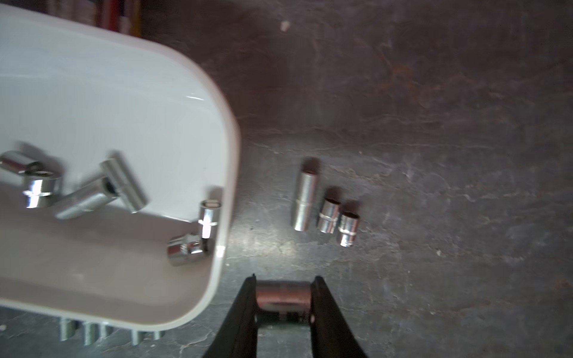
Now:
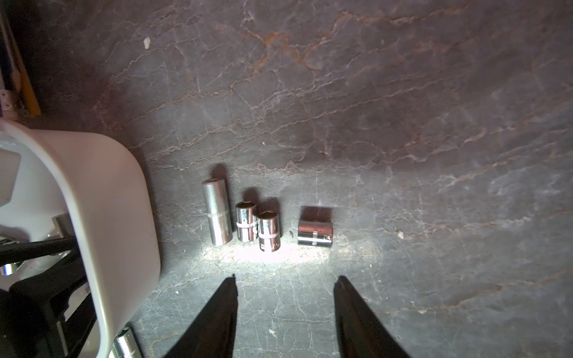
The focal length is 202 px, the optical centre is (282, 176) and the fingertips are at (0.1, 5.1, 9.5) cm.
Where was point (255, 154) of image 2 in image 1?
[349, 159]
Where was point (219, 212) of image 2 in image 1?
[308, 201]
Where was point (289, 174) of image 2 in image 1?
[372, 184]
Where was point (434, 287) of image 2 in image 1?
[447, 296]
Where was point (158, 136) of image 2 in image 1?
[263, 115]
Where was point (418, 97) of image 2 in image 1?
[486, 154]
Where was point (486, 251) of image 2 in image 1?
[490, 276]
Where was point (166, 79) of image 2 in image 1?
[292, 66]
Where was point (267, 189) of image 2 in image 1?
[349, 192]
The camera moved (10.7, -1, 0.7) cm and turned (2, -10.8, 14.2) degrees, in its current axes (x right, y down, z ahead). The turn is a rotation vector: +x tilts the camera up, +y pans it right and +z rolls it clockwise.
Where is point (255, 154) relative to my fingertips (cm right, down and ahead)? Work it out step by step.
In image 1: (349, 159)
Lens distortion: small
Without the rotation = (349, 159) rotated by (-2, 10.8, -14.2) degrees = (388, 143)
Disparity in x = 388 - 255 = 133 px
Pixels from centre = 388 - 282 = 106 px
Depth = (focal length * move right - pixels from centre * move ahead) / disparity = (202 * 10.7 - 106 * 0.7) / 133 = (2161.4 - 74.2) / 133 = 2087.2 / 133 = 15.7 cm
Right of the camera = (x - centre x) * depth / focal length = (255 - 282) * 15.7 / 202 = -2.1 cm
Down from the camera = (y - centre y) * depth / focal length = (154 - 176) * 15.7 / 202 = -1.7 cm
Offset = (right, down, depth) - fingertips = (-2.1, -1.7, 15.7) - (0.1, 5.1, 9.5) = (-2.2, -6.8, 6.2) cm
If I closed now, would that point be between the fingertips? no
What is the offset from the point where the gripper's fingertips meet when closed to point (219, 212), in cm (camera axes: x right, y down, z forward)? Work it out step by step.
In image 1: (308, 201)
Lens distortion: small
Without the rotation = (308, 201) rotated by (-2, 10.8, -14.2) degrees = (355, 197)
Disparity in x = 355 - 219 = 136 px
Pixels from centre = 355 - 282 = 73 px
Depth = (focal length * move right - pixels from centre * move ahead) / disparity = (202 * 10.7 - 73 * 0.7) / 136 = (2161.4 - 51.1) / 136 = 2110.3 / 136 = 15.5 cm
Right of the camera ~ -4.9 cm
Down from the camera ~ 2.6 cm
Offset = (right, down, depth) - fingertips = (-4.9, 2.6, 15.5) - (0.1, 5.1, 9.5) = (-5.0, -2.5, 6.0) cm
If I closed now, would that point be between the fingertips? no
